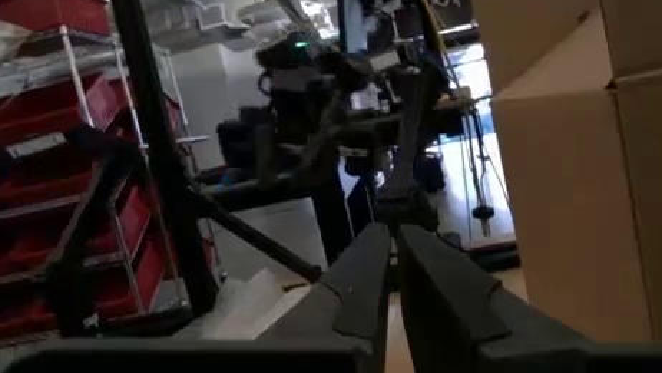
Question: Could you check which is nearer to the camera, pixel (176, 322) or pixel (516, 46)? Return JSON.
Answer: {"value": "pixel (516, 46)"}

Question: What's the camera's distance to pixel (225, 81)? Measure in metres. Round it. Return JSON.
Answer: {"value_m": 4.5}

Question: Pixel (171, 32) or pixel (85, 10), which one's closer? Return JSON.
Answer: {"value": "pixel (85, 10)"}

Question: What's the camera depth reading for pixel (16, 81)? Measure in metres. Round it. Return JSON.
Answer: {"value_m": 3.0}

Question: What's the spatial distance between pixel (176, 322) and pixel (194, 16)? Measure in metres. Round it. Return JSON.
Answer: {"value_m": 4.3}

